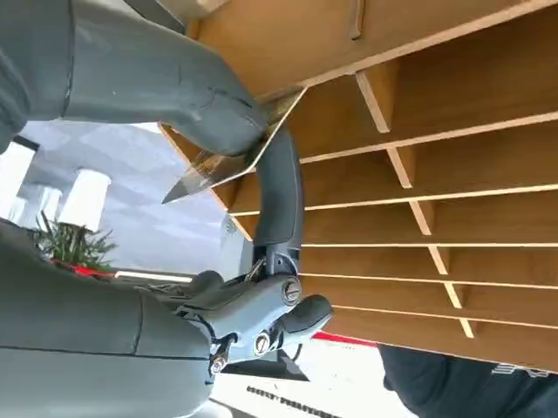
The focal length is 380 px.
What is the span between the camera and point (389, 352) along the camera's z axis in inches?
28.87

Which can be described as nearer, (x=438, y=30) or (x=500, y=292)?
(x=438, y=30)

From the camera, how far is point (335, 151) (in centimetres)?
13.9

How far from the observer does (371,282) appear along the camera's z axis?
8.35 inches

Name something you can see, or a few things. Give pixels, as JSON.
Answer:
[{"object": "card", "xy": [232, 162]}]

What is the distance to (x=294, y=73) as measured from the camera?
0.129m

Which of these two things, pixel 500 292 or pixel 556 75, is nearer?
pixel 556 75

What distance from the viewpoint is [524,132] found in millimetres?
125

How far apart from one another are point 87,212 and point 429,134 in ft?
10.140

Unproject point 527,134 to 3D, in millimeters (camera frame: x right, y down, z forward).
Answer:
(78, -24, 124)

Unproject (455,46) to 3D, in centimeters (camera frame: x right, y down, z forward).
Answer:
(5.7, -5.2, 12.5)

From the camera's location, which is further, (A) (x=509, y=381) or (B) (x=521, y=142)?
(A) (x=509, y=381)

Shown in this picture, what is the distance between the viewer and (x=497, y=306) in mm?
173

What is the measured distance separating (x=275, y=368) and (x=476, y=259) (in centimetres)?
124.9

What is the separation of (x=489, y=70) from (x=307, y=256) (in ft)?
0.435

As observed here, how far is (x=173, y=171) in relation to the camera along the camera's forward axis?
2553 mm

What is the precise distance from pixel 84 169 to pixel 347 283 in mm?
3064

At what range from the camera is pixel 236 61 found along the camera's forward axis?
0.518 feet
